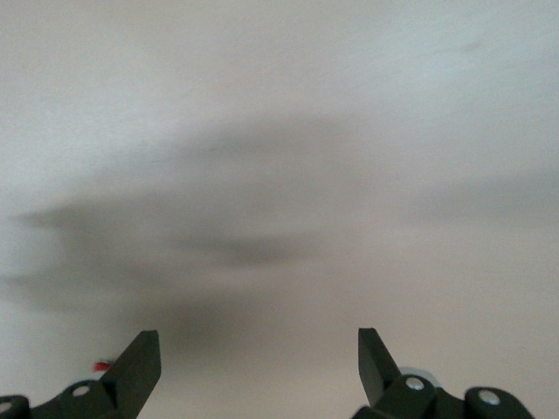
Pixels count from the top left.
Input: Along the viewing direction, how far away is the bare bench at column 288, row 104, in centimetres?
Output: ~29.3 centimetres.
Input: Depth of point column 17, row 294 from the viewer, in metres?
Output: ~0.399 metres.
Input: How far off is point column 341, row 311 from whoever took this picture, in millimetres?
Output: ~344 millimetres.
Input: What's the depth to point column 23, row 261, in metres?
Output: ~0.382 metres.
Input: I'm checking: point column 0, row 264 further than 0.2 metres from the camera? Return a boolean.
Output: True
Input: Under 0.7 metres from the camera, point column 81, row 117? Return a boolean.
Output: True
